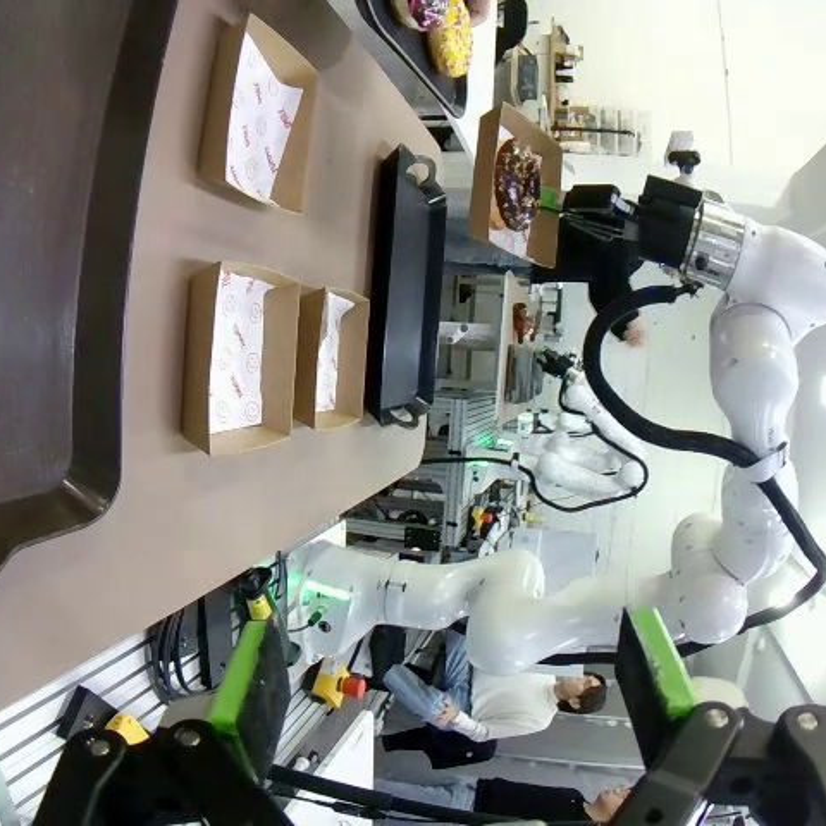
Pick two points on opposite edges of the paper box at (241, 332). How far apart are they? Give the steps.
Actual size ≈ 15.8 cm
Endpoints: (234, 453), (246, 264)
Size in pixels = √((246 − 234)² + (453 − 264)²) = 189 px
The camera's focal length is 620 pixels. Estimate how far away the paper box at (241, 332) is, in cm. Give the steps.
Depth = focal length × actual size / size in pixels = 620 × 15.8 / 189 = 51.8 cm
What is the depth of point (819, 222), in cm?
358.9
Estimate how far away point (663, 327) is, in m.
4.722
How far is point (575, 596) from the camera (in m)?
0.930
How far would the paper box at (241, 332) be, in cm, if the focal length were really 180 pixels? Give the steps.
Depth = focal length × actual size / size in pixels = 180 × 15.8 / 189 = 15.0 cm
